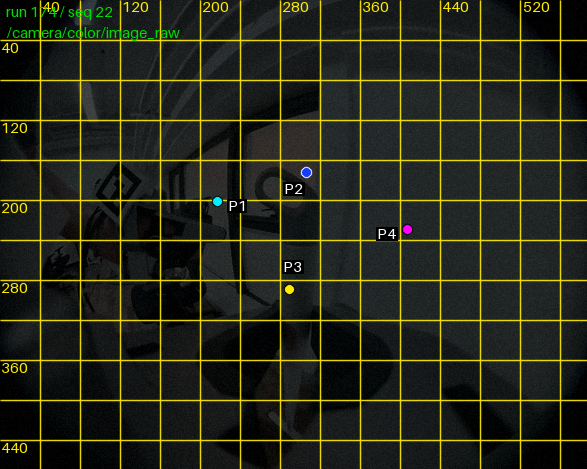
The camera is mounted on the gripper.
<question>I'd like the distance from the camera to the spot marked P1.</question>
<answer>Depth: 139.5 cm.</answer>
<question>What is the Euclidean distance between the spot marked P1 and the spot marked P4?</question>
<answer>About 163.4 cm, straight-line.</answer>
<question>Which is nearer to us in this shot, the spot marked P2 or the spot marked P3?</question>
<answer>Going with the spot marked P3.</answer>
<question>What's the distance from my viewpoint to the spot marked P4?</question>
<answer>Roughly 36.7 cm from the viewpoint.</answer>
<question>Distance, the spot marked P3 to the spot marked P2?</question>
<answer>Close to 87.3 cm.</answer>
